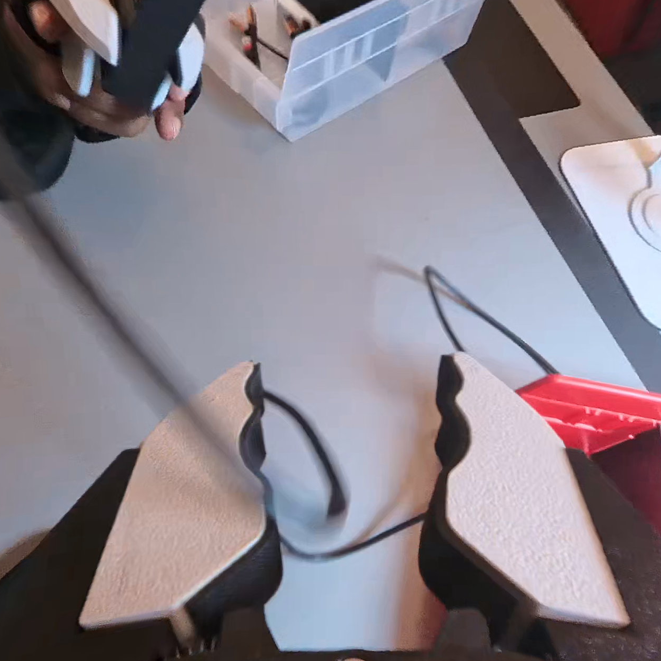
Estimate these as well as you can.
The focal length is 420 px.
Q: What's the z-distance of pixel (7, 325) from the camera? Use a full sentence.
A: Pixel (7, 325) is at a depth of 34.8 cm.
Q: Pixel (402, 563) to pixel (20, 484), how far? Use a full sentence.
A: distance from pixel (402, 563) to pixel (20, 484) is roughly 27.2 cm
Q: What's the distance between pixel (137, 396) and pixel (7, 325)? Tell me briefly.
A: Straight-line distance, pixel (137, 396) to pixel (7, 325): 11.8 cm.
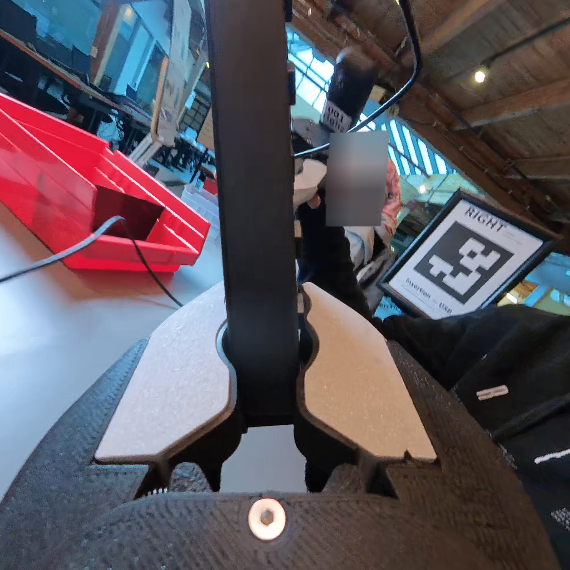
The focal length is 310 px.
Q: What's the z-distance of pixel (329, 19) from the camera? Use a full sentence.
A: Pixel (329, 19) is at a depth of 451.0 cm.
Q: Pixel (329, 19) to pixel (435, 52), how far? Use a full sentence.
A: distance from pixel (329, 19) to pixel (435, 52) is roughly 150.5 cm
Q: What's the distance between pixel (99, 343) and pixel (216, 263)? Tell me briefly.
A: Straight-line distance, pixel (99, 343) to pixel (216, 263): 44.8 cm.
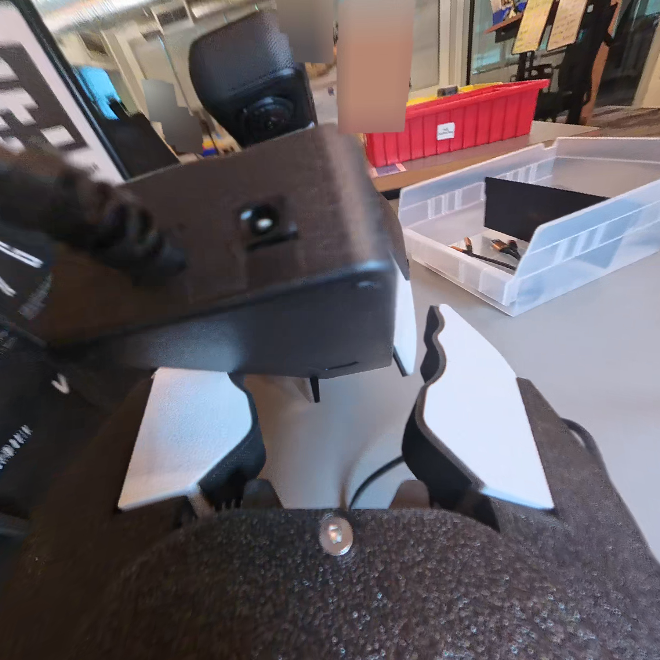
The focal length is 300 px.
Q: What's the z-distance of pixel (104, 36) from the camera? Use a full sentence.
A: Pixel (104, 36) is at a depth of 480.7 cm.
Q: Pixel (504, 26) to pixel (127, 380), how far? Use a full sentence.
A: distance from pixel (504, 26) to pixel (127, 380) is roughly 414.7 cm
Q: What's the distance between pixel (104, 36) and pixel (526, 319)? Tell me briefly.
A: Straight-line distance, pixel (104, 36) to pixel (526, 319): 759.6 cm.
